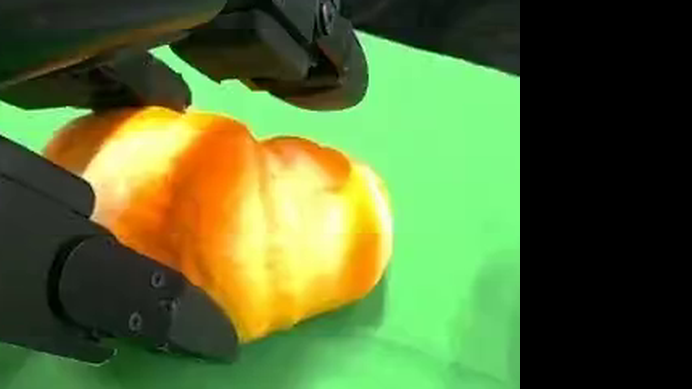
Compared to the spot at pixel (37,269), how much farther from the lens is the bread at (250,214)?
The bread at (250,214) is more remote from the camera than the spot at pixel (37,269) by 0.053 meters.
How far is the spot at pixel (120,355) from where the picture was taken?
Along the camera's viewing axis, the spot at pixel (120,355) is 0.159 meters out.
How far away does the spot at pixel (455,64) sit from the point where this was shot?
The distance from the camera to the spot at pixel (455,64) is 0.458 meters.
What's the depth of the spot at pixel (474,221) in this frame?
In this image, the depth of the spot at pixel (474,221) is roughly 0.252 meters.
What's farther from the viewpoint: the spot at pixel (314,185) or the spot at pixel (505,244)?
Of the spot at pixel (314,185) and the spot at pixel (505,244), the one sitting further away is the spot at pixel (505,244).
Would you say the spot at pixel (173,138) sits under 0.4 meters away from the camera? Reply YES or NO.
YES
